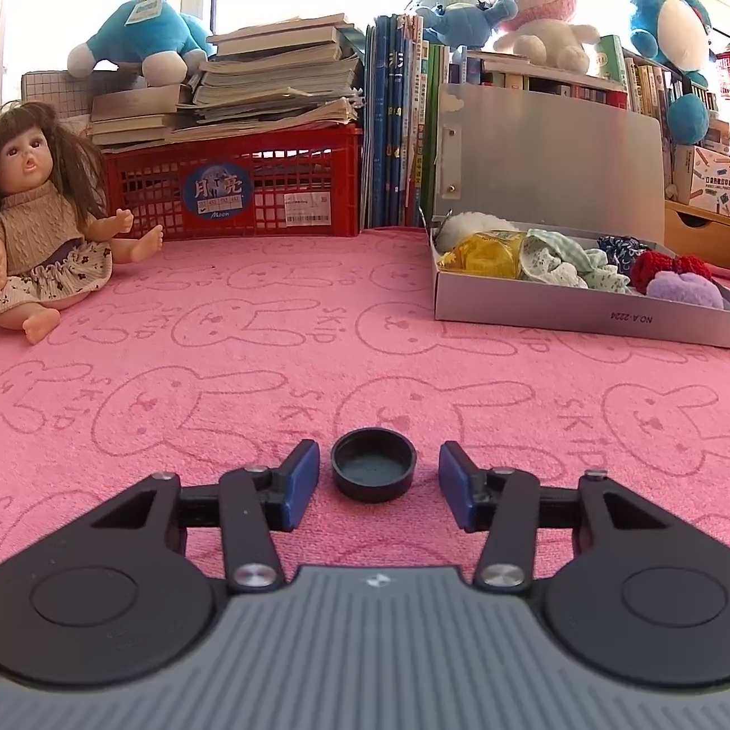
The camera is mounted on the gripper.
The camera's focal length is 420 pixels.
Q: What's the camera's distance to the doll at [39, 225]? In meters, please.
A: The doll at [39, 225] sits about 0.295 meters away.
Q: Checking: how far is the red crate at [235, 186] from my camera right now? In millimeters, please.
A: Depth: 496 millimeters.
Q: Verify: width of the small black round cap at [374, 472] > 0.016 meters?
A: Yes
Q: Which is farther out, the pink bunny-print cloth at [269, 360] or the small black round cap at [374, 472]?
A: The pink bunny-print cloth lies farther out.
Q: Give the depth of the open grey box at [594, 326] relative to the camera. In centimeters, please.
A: It's 27.8 centimeters away.
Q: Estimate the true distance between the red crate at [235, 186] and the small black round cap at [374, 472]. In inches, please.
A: Close to 18.4 inches.
